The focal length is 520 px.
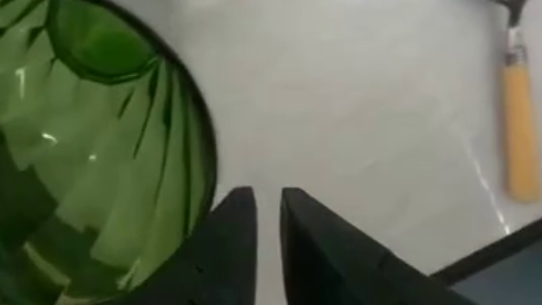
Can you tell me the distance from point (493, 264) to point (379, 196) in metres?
0.11

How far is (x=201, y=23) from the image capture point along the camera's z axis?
0.25m

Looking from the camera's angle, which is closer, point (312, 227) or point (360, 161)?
point (312, 227)

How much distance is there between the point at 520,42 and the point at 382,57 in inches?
3.11

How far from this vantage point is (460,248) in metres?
0.35

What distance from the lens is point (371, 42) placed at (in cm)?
27.2

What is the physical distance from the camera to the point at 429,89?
0.29 metres

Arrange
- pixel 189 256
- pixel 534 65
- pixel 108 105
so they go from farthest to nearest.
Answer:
1. pixel 534 65
2. pixel 108 105
3. pixel 189 256

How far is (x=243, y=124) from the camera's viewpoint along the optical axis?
10.85 inches

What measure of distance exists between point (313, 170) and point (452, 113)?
85 mm

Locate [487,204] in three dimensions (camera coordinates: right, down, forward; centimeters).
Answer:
(13.4, 3.2, 34.0)

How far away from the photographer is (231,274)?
0.225 ft

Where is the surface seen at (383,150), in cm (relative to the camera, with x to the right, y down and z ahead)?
(6.4, -0.2, 30.4)

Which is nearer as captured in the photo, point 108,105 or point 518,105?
point 108,105

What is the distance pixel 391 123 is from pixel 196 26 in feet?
0.41

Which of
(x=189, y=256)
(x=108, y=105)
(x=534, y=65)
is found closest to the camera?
(x=189, y=256)

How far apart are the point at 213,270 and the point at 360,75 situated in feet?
0.73

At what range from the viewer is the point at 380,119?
29.4 centimetres

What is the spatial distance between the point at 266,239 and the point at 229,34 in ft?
0.55

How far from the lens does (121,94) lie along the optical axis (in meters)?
0.25

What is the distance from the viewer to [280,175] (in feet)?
0.97

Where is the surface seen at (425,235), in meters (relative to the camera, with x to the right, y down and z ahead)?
(0.096, 0.052, 0.340)

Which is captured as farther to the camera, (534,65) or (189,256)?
(534,65)
